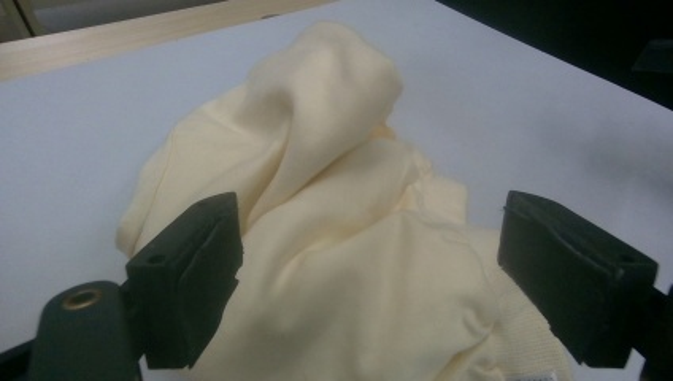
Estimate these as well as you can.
the cloth at (349, 238) distance from viewpoint ... 0.149 m
proximity winner the spot at pixel (203, 208) vs the spot at pixel (362, 86) ... The spot at pixel (203, 208)
